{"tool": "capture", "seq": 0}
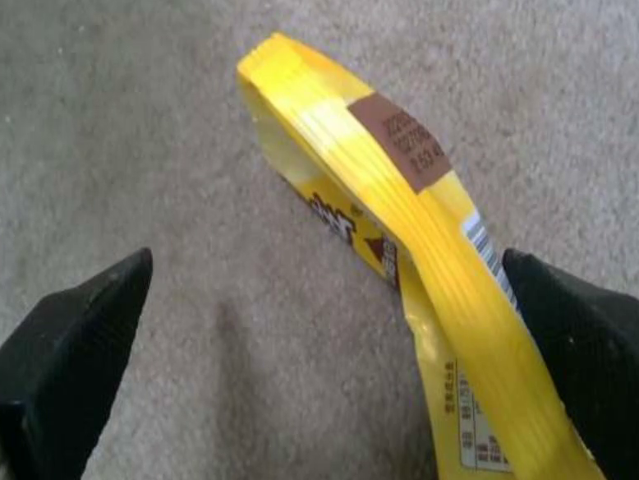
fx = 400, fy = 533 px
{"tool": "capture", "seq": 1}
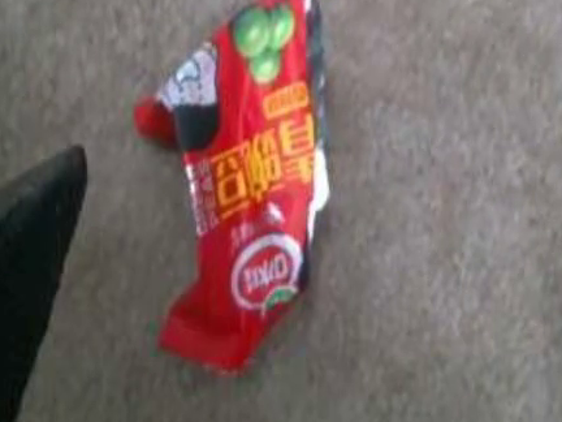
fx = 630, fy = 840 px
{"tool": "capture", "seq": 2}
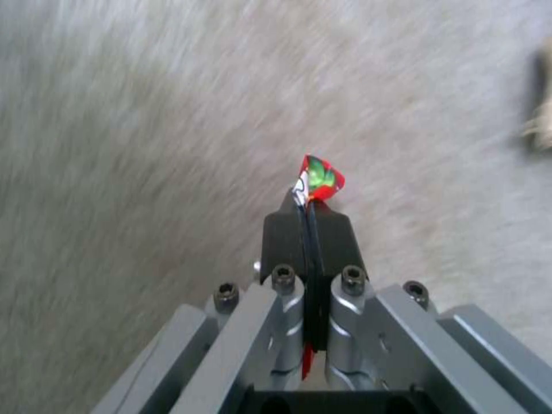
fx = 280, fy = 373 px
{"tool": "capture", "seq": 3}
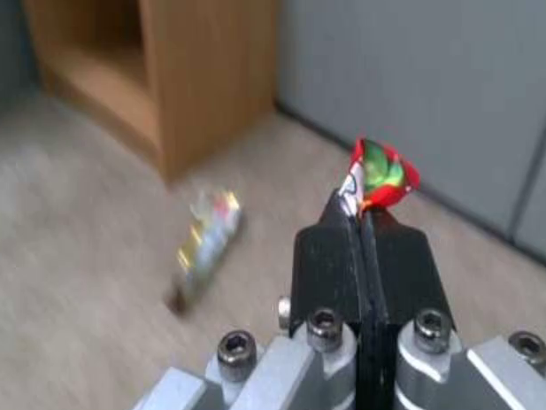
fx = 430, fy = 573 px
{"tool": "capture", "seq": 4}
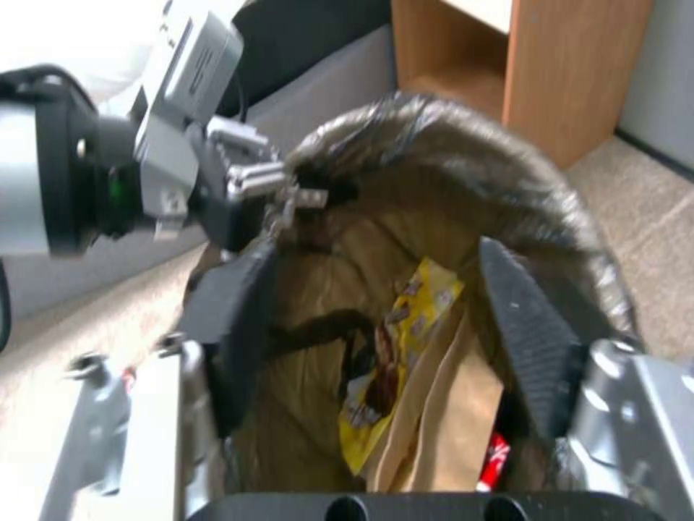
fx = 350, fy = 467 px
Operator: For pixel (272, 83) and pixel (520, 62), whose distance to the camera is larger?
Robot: I think pixel (272, 83).
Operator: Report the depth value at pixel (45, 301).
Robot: Around 811 mm.
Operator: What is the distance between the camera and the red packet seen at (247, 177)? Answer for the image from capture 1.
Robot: 151 mm.
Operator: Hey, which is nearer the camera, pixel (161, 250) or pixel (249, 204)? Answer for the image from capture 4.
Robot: It looks like pixel (249, 204) is nearer.
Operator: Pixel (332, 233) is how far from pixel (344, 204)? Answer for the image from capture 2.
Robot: Approximately 42 mm.
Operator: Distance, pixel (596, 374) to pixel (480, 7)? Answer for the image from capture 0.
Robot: About 132 mm.
